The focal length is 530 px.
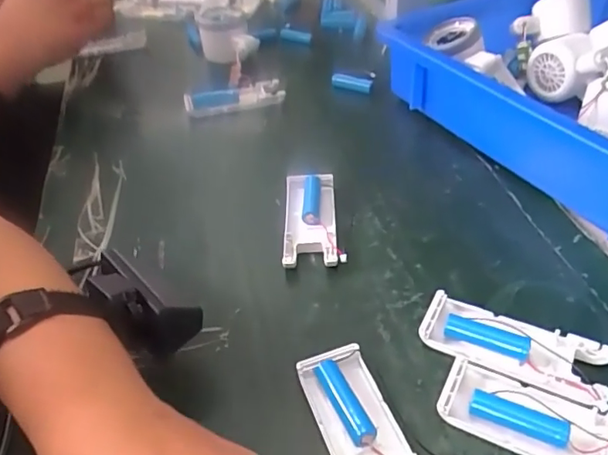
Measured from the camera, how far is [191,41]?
0.76 m

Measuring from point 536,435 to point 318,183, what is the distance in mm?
251

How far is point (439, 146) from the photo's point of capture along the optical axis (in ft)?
1.56

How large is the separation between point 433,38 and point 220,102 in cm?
23.2

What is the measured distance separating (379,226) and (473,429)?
0.17 meters

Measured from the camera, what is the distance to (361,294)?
1.178ft

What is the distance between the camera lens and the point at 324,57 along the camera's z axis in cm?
67.5

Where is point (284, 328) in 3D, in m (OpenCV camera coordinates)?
(-0.012, 0.065, 0.343)

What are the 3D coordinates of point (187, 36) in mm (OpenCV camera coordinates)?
(-167, -275, 762)

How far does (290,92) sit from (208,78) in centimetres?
22.6

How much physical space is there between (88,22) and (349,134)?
320 mm

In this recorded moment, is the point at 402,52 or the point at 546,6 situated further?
the point at 546,6

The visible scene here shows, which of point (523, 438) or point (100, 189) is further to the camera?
point (100, 189)

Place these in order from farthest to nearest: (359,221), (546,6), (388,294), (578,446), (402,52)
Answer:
(546,6) > (402,52) > (359,221) > (388,294) > (578,446)

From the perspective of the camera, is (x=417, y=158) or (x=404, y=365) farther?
(x=417, y=158)

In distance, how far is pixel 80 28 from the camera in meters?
0.58

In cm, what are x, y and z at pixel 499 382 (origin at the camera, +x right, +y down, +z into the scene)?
(11.2, 8.9, 30.0)

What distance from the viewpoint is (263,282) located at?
0.37 meters

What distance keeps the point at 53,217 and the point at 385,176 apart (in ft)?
0.96

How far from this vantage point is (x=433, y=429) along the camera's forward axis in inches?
11.16

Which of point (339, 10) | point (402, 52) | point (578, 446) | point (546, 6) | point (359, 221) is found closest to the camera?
point (578, 446)

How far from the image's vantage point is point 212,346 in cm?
33.7

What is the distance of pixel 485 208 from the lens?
1.336ft
